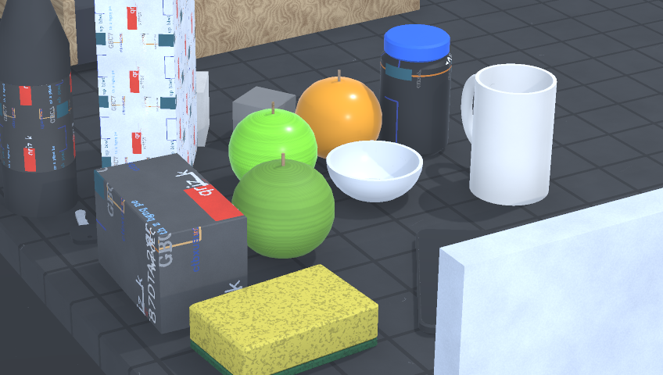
Tell me the distance from the camera to the sponge at (x=284, y=324). [m] Round it. Reply in plain English.
Looks like 1.2 m.
How far apart, point to point, are the box at (x=168, y=237) and the sponge at (x=284, y=324), in m? Round it. Reply in plain English.
Around 0.1 m, point to point.
Say the depth of the key at (x=83, y=230). [m] Round it. Reply in plain English.
The key at (x=83, y=230) sits about 1.4 m away.
Give the depth of the bowl at (x=374, y=169) relative to the camera. [m] Round it. Reply in plain English.
Roughly 1.5 m.
how far away is the box at (x=168, y=237) from the camera in this shot
[m] Round it. Reply in plain English.
About 1.2 m.
Determine whether the surface at (x=225, y=296) or the surface at (x=471, y=306) is closer to the camera. Reply in plain English.
The surface at (x=471, y=306) is nearer the lens.
Taking 3 m as the threshold, is the surface at (x=16, y=12) beyond it from the camera? Yes or no?
no
Which object lies further away from the lens, the surface at (x=568, y=355) or the surface at (x=227, y=226)? Reply in plain English.
I'd go with the surface at (x=227, y=226).
